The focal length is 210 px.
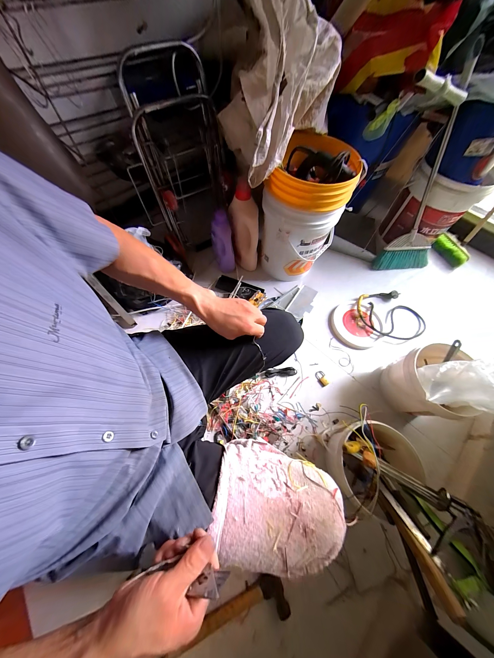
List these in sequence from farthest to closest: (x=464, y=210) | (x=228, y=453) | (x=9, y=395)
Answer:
(x=464, y=210)
(x=228, y=453)
(x=9, y=395)

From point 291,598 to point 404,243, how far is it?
1.378 metres

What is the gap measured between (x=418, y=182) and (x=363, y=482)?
1191 mm

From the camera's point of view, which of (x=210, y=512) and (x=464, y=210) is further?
(x=464, y=210)

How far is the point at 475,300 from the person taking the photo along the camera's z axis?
111.8cm

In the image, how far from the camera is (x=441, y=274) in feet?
3.883

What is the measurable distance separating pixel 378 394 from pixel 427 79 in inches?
37.12

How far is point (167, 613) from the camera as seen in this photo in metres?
0.213

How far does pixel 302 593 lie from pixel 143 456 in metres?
0.687

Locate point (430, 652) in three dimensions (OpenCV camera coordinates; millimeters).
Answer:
(373, 657, 436)

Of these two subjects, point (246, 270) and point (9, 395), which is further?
point (246, 270)

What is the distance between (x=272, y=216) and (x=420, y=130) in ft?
3.347

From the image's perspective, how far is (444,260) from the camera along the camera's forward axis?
1167mm

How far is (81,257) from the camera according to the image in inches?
10.81

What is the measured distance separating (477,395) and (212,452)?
0.678 metres

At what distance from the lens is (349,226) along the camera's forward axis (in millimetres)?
1283

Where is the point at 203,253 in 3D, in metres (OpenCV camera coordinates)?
(-0.217, -0.375, 1.059)

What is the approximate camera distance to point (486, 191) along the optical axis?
32.84 inches

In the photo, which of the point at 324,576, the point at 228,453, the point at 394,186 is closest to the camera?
the point at 228,453

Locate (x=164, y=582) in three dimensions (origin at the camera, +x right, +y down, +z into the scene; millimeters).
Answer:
(-87, 268, 227)

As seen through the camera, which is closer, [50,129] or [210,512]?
[210,512]

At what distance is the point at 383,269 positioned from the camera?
1.091m

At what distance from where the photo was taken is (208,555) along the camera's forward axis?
9.87 inches
